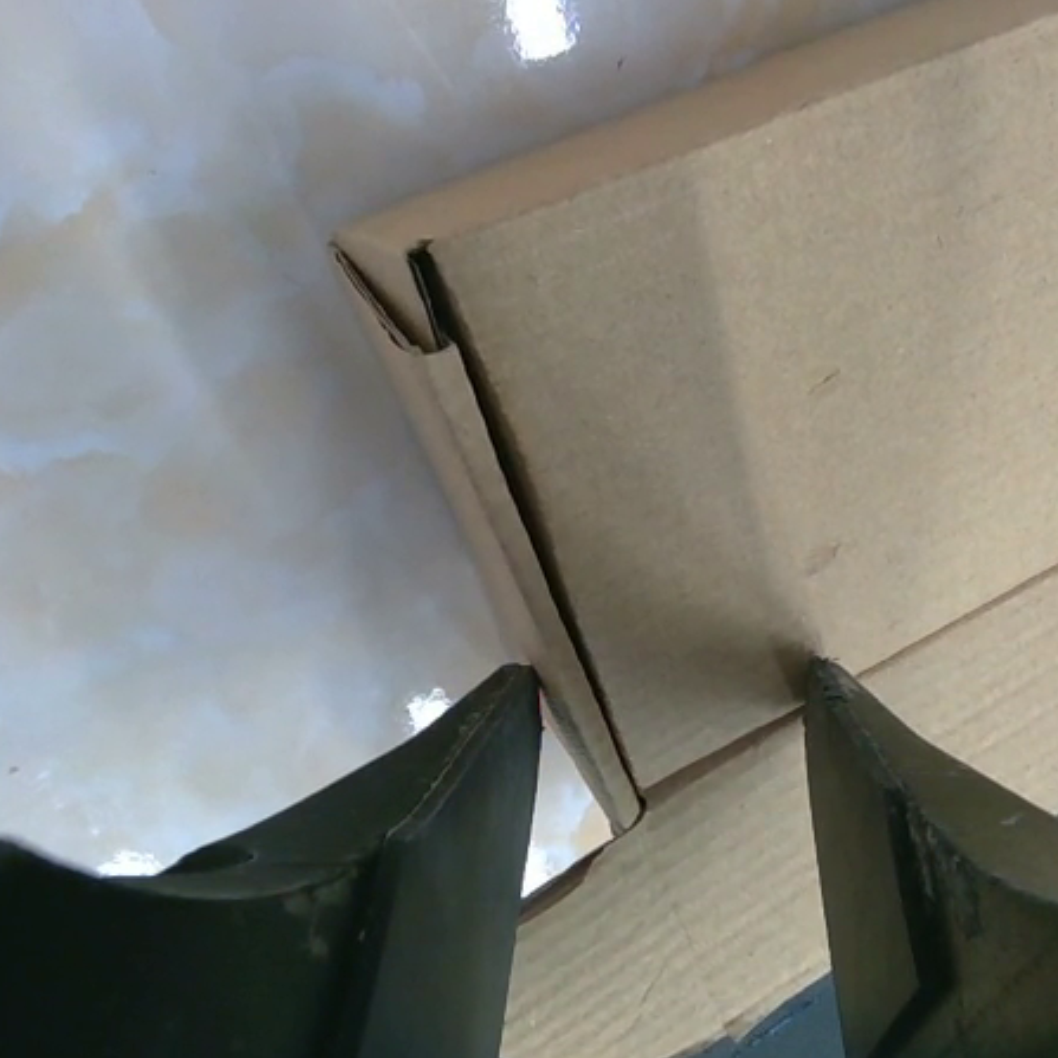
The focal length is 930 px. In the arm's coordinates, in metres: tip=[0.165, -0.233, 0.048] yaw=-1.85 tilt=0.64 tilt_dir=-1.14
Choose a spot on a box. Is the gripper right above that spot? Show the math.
Box: at (947, 353)
Spot straight below the gripper: (668, 686)
Gap right in the image ≈ 0.038 m
Gap up in the image ≈ 0.052 m
Image right, in the arm's axes = (cos(yaw), sin(yaw)) = (cos(-1.85), sin(-1.85)) = (-0.276, -0.961)
Image up, in the arm's axes = (-sin(yaw), cos(yaw)) = (0.961, -0.276)
Move = gap right × image right + gap up × image up = 0.038 × (-0.276, -0.961) + 0.052 × (0.961, -0.276) = (0.039, -0.051) m
Target = tip + move = (0.165, -0.233) + (0.039, -0.051) = (0.204, -0.284) m
Length of the move = √(0.039² + (-0.051)²) = 0.064 m
Lined up (within 0.02 m)? 0.064 ≥ 0.02, so no
